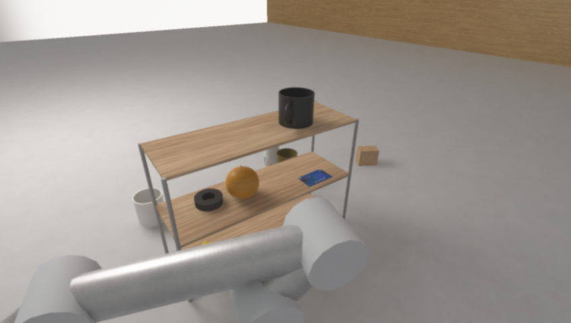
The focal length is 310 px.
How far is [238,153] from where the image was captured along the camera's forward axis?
62.8 cm

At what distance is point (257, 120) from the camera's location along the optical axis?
0.78 metres

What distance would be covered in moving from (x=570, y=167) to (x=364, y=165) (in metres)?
0.84

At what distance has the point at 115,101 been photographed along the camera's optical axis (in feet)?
6.21

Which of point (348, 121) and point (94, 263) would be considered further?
point (348, 121)

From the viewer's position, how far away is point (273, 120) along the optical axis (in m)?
0.78

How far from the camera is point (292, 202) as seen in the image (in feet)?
3.38

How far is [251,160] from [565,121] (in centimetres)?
174.7

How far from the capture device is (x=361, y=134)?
151.5cm

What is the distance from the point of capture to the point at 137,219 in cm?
95.5

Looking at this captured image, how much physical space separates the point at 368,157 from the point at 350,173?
398 mm

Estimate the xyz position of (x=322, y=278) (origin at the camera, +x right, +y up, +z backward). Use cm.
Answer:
(5.2, -16.4, -43.5)

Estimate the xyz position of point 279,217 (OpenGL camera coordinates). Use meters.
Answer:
(-0.018, -0.175, -0.961)

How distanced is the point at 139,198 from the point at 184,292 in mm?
597

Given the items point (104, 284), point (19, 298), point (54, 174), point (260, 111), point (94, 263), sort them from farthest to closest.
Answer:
point (260, 111), point (54, 174), point (19, 298), point (94, 263), point (104, 284)

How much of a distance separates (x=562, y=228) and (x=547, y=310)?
0.37 m

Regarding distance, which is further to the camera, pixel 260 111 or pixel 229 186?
pixel 260 111

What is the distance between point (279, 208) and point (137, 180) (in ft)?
1.82

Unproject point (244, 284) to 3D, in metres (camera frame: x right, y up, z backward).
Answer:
(-0.059, -0.179, -0.449)

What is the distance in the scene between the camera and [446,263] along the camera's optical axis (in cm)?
82.0

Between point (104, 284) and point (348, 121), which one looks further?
point (348, 121)

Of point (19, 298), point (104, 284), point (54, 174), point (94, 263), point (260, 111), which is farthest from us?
point (260, 111)

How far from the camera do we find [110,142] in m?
1.40
